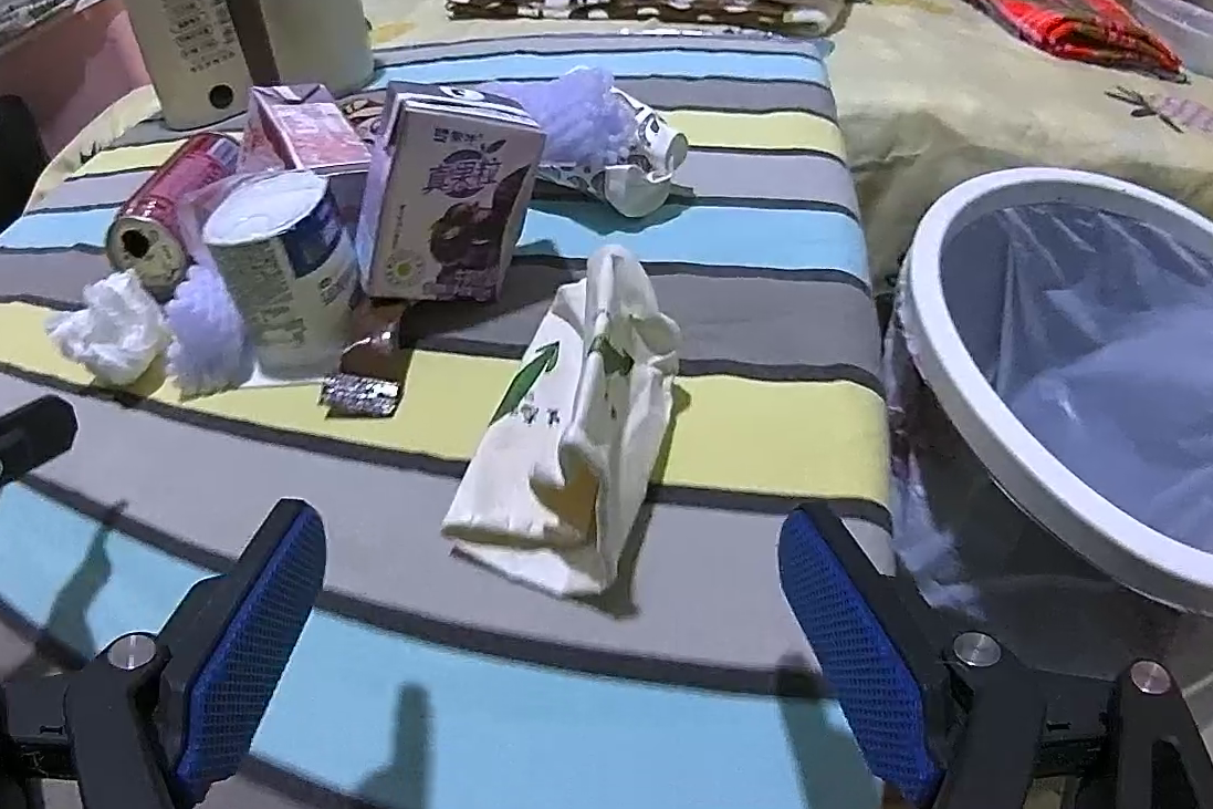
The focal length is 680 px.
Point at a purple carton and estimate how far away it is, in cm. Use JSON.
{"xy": [448, 199], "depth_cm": 22.6}
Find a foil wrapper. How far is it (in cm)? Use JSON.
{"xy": [359, 395], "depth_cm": 22.2}
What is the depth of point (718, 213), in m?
0.284
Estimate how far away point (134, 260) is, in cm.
28.8
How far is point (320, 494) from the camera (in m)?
0.198
